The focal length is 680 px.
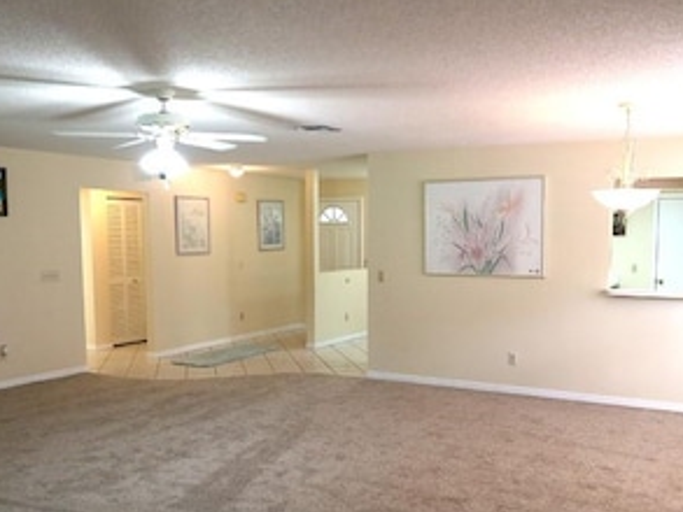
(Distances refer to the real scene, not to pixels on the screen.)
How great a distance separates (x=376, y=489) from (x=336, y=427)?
1.42 metres

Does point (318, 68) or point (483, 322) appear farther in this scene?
point (483, 322)

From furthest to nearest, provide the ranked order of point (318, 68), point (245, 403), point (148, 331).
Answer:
point (148, 331) > point (245, 403) > point (318, 68)

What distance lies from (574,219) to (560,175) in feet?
1.45

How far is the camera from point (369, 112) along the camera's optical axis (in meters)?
4.82

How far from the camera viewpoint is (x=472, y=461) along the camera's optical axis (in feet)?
14.9

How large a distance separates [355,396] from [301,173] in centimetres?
474

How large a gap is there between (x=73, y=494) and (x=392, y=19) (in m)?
3.29

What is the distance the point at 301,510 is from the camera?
12.4 feet

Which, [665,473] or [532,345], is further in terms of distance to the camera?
[532,345]

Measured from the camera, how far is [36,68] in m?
3.71

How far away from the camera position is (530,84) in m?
3.85

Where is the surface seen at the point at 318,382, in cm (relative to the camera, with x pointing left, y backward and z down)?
(22, -714, 136)

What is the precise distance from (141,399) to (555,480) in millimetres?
4072

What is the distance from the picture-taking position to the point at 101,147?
24.0 ft

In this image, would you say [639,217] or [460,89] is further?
[639,217]

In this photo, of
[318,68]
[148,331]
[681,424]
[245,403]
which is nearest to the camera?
[318,68]

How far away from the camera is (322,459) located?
183 inches

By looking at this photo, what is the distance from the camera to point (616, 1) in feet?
8.20

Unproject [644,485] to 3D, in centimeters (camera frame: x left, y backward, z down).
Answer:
(-192, -402, 145)

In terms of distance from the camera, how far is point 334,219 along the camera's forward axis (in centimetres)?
992

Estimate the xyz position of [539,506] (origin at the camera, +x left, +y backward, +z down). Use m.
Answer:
(-1.16, -3.75, 1.46)

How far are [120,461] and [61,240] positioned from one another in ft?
12.3
